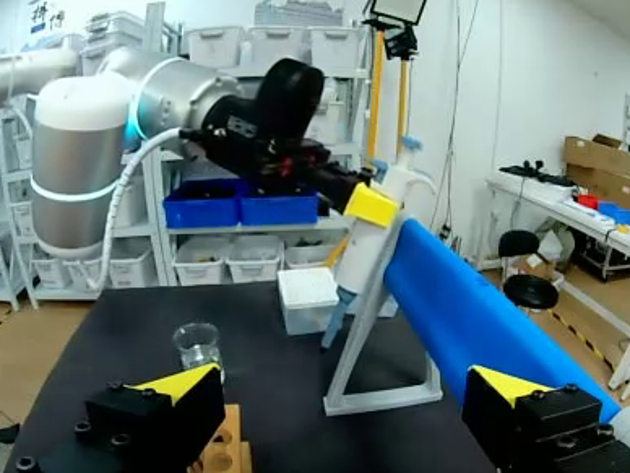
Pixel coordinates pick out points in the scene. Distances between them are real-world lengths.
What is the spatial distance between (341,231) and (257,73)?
3.998 feet

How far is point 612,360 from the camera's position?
134.0 cm

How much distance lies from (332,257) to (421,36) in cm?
173.1

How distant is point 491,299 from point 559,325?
7.269 ft

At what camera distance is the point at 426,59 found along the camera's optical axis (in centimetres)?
218.3

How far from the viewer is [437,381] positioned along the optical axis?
41.3cm

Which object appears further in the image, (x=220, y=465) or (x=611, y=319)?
(x=611, y=319)

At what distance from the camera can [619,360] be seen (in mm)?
1322

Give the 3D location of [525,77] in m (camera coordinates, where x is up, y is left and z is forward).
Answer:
(1.402, -1.764, 2.309)

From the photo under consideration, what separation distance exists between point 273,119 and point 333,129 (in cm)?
153.7

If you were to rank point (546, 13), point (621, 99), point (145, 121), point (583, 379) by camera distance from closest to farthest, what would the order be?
1. point (583, 379)
2. point (145, 121)
3. point (546, 13)
4. point (621, 99)

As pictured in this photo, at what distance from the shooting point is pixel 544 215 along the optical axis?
104.60 inches

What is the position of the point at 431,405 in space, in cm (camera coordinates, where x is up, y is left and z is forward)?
(-23.4, -15.7, 41.3)

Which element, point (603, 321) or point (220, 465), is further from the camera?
point (603, 321)

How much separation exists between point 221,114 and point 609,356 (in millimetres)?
2267

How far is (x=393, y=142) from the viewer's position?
2328mm

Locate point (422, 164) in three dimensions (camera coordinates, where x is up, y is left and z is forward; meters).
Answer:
(0.545, -0.804, 2.454)

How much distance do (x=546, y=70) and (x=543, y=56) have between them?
0.141 metres

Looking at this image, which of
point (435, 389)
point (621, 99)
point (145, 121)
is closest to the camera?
point (145, 121)

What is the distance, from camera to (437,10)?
2055 millimetres

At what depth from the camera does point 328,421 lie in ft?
1.310

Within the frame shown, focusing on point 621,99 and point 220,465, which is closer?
point 220,465

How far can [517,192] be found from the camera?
195.8cm
